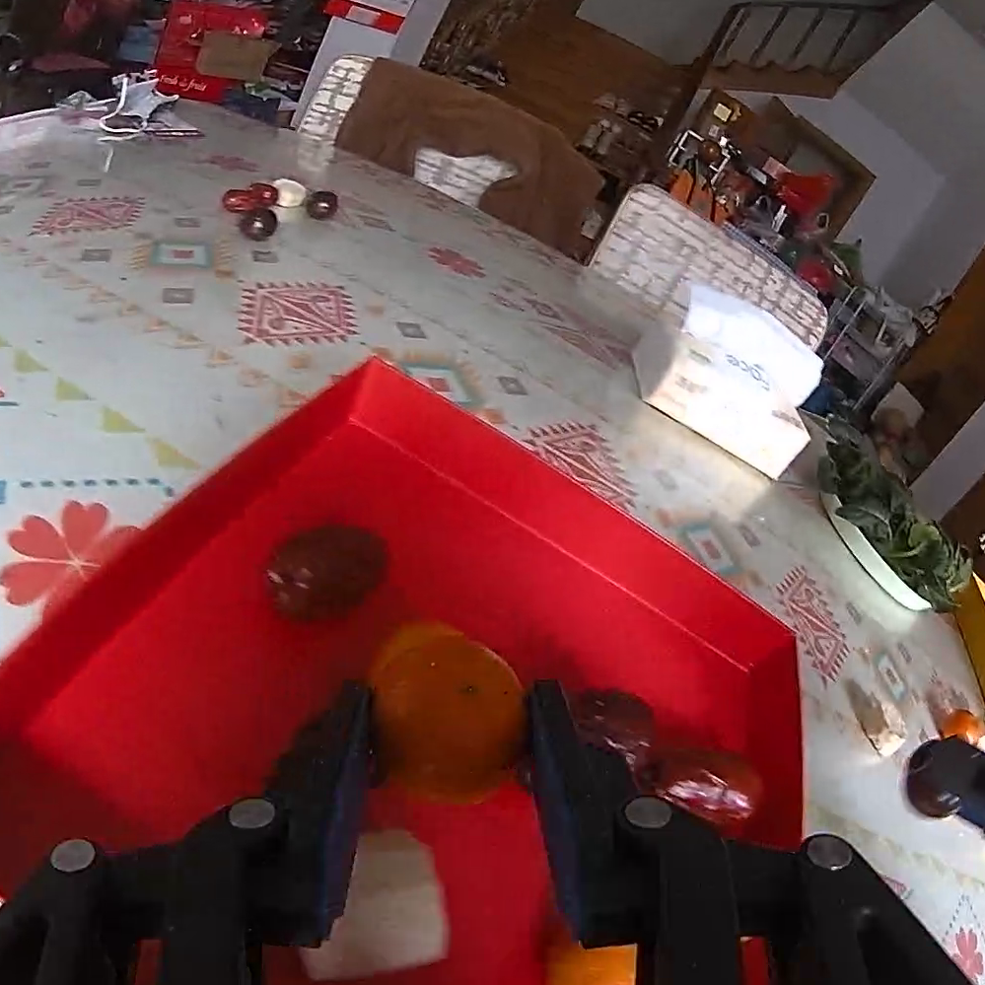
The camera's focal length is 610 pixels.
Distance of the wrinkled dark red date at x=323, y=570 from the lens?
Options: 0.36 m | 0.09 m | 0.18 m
0.18 m

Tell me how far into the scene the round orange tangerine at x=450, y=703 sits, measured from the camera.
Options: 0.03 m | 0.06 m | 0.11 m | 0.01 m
0.11 m

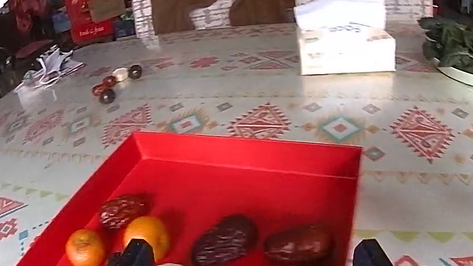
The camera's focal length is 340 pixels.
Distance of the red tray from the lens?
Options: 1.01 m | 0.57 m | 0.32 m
0.32 m

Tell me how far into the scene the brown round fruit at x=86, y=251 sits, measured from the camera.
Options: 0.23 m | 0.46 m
0.23 m

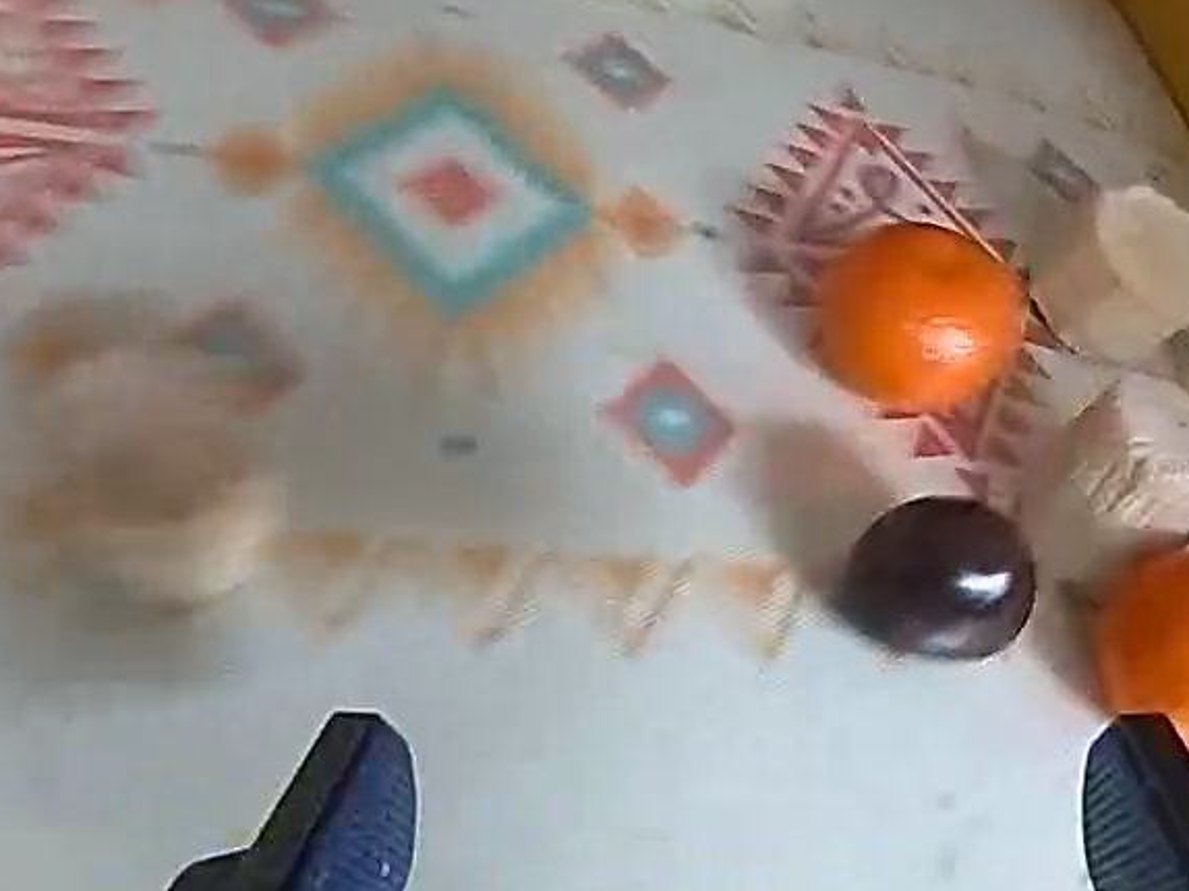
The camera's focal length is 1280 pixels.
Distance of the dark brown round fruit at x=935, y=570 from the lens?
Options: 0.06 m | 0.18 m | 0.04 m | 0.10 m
0.18 m

